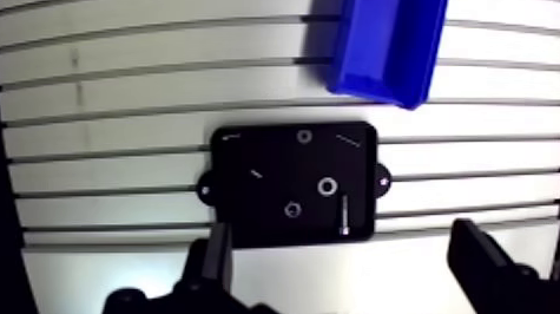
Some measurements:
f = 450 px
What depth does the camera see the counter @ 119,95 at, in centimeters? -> 52.1 cm.
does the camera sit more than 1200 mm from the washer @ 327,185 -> No.
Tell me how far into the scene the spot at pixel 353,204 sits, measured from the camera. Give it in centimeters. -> 56.5 cm.
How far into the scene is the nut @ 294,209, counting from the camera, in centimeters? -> 55.9 cm.
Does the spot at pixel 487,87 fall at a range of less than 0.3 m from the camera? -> No.
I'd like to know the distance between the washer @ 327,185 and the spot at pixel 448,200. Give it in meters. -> 0.173 m.
